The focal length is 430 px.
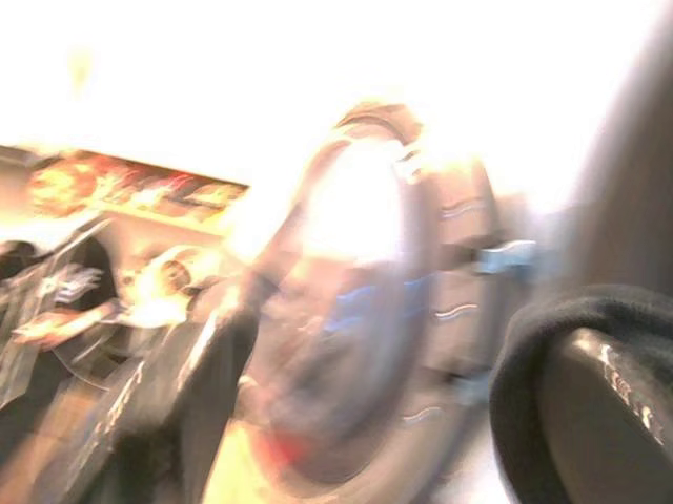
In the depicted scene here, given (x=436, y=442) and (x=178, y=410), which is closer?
(x=178, y=410)

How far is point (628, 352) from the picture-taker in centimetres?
7.1

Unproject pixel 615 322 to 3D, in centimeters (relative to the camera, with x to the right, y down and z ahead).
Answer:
(5.2, 1.4, 7.9)

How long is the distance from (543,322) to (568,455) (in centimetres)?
2.6

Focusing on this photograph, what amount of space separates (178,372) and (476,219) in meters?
0.251

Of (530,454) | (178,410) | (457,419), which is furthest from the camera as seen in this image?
(457,419)

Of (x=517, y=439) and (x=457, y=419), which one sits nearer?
(x=517, y=439)

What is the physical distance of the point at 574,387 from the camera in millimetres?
78

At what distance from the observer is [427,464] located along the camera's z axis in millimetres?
272

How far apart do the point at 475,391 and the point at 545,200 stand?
127 mm

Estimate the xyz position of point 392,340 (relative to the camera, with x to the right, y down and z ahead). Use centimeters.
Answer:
(4.1, 6.6, 30.7)

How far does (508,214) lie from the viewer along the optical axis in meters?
0.278

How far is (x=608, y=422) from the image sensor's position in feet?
0.230

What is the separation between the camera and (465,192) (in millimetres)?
298

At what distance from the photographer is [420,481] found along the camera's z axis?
0.919 feet

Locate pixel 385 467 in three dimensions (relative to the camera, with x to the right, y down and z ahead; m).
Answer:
(0.035, 0.154, 0.298)

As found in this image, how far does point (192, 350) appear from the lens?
7.2 cm

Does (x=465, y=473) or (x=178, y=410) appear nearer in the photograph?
(x=178, y=410)

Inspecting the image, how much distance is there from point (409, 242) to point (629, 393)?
0.259 metres

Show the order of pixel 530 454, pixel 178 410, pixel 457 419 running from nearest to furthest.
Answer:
1. pixel 178 410
2. pixel 530 454
3. pixel 457 419

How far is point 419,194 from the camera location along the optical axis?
332mm

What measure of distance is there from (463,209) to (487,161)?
4.0cm
